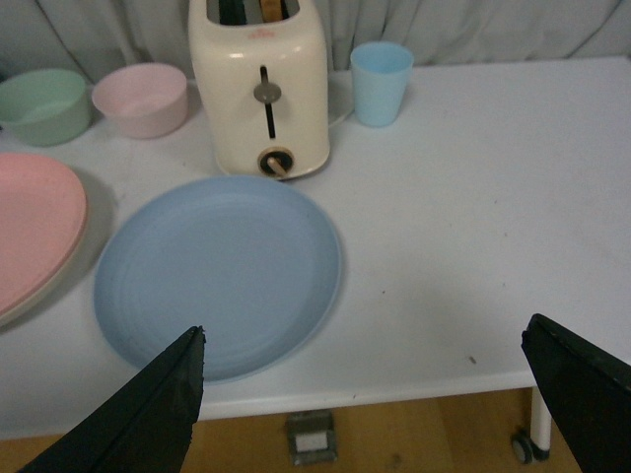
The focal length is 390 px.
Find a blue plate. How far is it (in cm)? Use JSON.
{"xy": [231, 255], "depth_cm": 39.5}
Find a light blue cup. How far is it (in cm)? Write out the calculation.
Pixel: (380, 63)
Edges: (382, 41), (382, 125)
Size in pixels = 125 - 41 = 84 px
Physical size: about 10.4 cm
Distance from the camera = focal length * physical size / size in pixels = 390 * 10.4 / 84 = 48.3 cm
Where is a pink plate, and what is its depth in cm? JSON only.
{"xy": [42, 194], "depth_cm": 43.9}
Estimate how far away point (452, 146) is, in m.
0.500
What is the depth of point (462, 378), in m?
0.321
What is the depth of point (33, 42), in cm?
50.9
